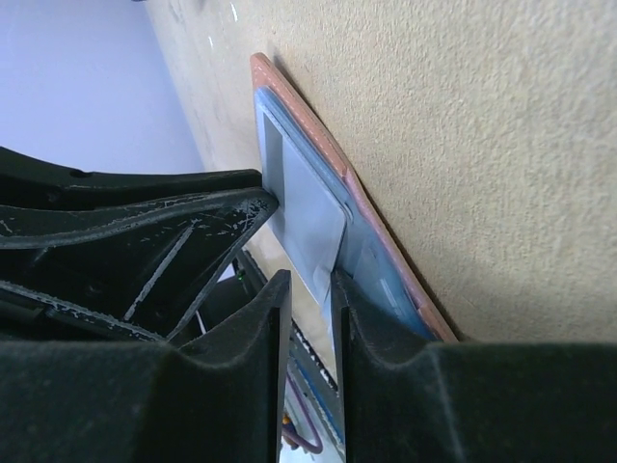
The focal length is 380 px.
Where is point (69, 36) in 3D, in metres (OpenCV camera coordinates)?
(-0.350, -0.286, 0.533)

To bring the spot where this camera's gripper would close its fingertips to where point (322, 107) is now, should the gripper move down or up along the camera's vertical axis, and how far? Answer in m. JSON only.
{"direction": "up", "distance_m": 0.054}

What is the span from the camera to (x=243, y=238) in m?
0.168

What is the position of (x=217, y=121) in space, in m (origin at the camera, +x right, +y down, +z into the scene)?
(-0.079, -0.094, 0.306)

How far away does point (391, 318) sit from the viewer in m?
0.094

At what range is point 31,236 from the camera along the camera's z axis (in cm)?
12.4

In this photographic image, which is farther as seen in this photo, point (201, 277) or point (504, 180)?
point (201, 277)

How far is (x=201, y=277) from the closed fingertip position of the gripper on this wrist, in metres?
0.054

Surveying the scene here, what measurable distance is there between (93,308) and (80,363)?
0.133m

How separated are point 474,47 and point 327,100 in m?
0.057

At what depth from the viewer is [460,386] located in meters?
0.033

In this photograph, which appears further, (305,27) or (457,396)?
(305,27)

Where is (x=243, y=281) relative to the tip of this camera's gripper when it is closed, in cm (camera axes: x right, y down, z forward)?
(-8.5, 3.8, 30.6)

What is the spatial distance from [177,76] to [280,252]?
328 mm

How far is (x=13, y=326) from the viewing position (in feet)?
0.460

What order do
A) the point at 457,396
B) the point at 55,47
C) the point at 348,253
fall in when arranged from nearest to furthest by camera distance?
the point at 457,396 → the point at 348,253 → the point at 55,47

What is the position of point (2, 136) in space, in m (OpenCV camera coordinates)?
(-0.454, -0.146, 0.543)

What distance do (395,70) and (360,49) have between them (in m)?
0.013

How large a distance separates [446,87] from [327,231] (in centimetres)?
7.6

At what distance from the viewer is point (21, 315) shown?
13.9 cm

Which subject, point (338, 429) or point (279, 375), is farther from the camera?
point (338, 429)

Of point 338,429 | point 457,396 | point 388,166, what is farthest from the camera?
point 338,429

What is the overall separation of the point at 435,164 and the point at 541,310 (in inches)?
1.25

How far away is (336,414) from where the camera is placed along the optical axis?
0.952 ft

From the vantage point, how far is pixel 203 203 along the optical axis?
5.99 inches

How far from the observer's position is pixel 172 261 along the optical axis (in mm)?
161

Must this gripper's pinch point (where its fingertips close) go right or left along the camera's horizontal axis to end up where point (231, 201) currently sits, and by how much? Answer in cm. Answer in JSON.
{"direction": "left", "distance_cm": 3.3}
